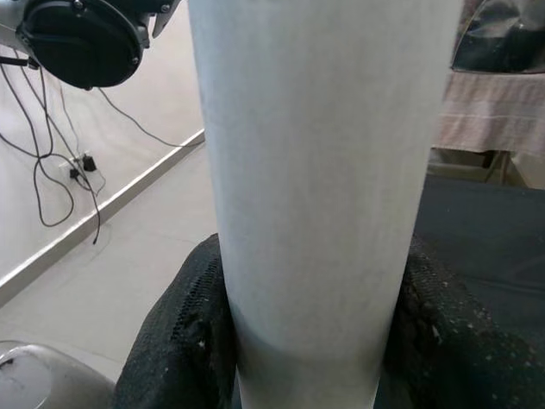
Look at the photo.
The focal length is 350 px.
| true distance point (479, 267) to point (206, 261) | 30 cm. |
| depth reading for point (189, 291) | 7 cm. |
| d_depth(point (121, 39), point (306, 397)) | 16 cm. |
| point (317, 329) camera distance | 6 cm. |
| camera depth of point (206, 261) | 7 cm. |
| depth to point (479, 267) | 30 cm. |
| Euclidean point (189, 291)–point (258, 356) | 2 cm. |
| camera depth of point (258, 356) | 7 cm. |
